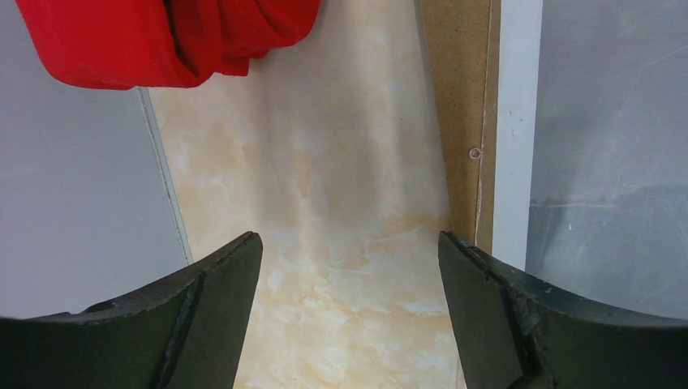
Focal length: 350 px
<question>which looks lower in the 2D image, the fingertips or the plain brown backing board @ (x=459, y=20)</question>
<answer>the fingertips</answer>
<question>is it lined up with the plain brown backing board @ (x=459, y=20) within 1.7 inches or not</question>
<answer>no</answer>
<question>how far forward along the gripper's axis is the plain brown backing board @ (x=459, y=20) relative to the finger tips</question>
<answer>1.8 inches</answer>
